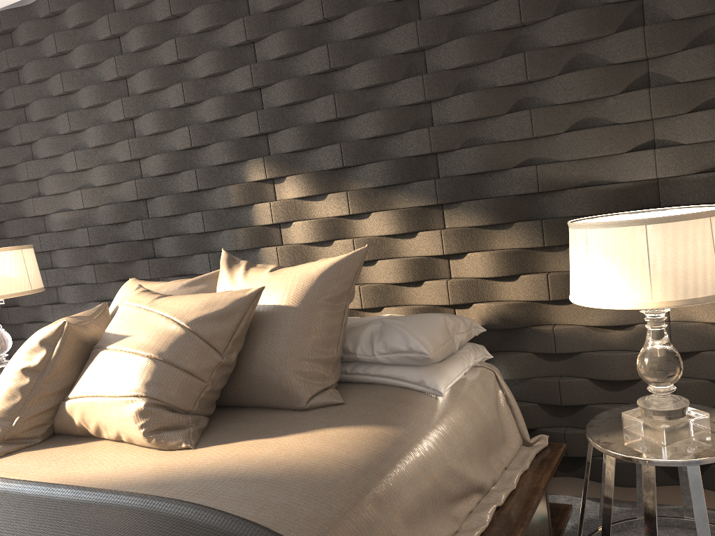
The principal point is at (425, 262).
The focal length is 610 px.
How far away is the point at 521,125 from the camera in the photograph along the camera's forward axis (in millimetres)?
2213

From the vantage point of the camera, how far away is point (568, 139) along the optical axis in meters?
2.16

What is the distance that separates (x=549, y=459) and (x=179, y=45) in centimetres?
238

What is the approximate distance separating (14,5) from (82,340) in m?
2.49

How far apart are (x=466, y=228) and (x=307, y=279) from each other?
0.68 meters

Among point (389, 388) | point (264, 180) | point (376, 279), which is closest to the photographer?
point (389, 388)

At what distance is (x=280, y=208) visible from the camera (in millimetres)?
2701

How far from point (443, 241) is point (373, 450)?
1.00 meters

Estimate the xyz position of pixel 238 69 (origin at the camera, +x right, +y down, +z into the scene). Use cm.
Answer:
(-82, -85, 270)

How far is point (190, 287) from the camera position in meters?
2.30

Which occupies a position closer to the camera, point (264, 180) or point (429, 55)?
point (429, 55)

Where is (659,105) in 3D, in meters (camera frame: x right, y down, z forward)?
(0.77, -0.51, 2.02)

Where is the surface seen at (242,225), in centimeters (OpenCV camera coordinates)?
(-84, -17, 284)

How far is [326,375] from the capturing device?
1950mm

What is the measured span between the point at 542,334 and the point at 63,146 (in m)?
2.68

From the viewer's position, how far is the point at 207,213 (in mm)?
2872

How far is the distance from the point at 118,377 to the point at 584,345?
1.54 metres

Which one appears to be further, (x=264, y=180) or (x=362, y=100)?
(x=264, y=180)

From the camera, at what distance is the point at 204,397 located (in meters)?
1.80

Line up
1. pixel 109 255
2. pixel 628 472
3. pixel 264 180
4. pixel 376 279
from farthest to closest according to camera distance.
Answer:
pixel 109 255 > pixel 264 180 > pixel 376 279 > pixel 628 472

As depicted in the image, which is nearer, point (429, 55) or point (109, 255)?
point (429, 55)

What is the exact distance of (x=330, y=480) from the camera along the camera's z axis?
4.75 ft

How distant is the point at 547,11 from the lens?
7.01 ft
